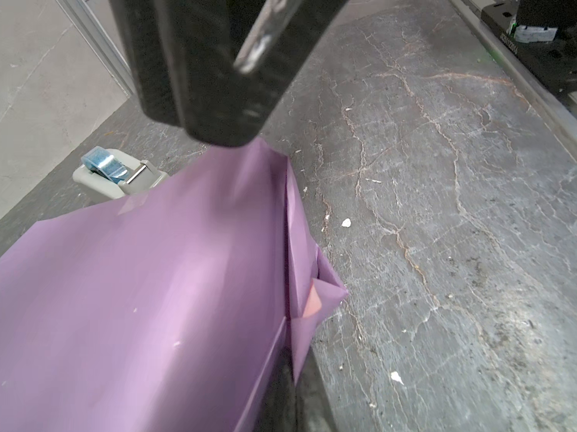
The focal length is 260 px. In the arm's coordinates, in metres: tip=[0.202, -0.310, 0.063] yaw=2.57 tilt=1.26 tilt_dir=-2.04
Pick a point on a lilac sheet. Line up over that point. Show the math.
Lilac sheet: at (105, 351)
Spot straight below the gripper: (329, 401)
Offset right in the image ≈ -0.050 m
Offset up in the image ≈ 0.001 m
Image right, in the arm's axes = (cos(yaw), sin(yaw)) = (cos(2.57), sin(2.57)) = (-0.841, 0.541)
Image up, in the arm's axes = (-sin(yaw), cos(yaw)) = (-0.541, -0.841)
Move = offset right × image right + offset up × image up = -0.050 × (-0.841, 0.541) + 0.001 × (-0.541, -0.841) = (0.042, -0.028) m
Goal = tip + move = (0.202, -0.310) + (0.042, -0.028) = (0.244, -0.338) m
Distance to move = √(0.042² + (-0.028)²) = 0.050 m
Lined up before moving (within 0.02 m)? 0.050 ≥ 0.02, so no
